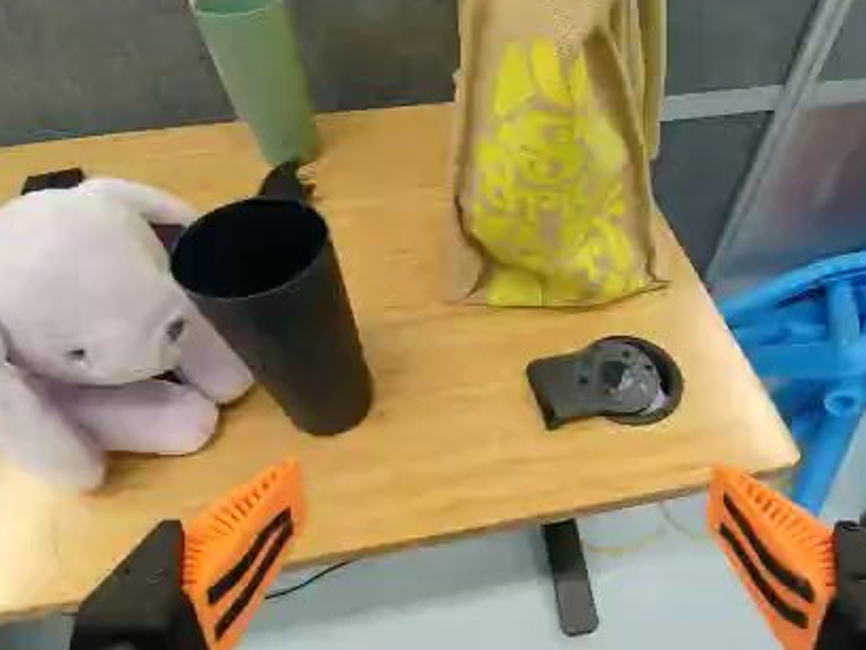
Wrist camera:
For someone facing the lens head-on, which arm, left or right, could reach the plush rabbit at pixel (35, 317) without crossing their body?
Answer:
Right
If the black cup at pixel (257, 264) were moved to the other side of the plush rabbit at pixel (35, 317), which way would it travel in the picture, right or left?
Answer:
Left
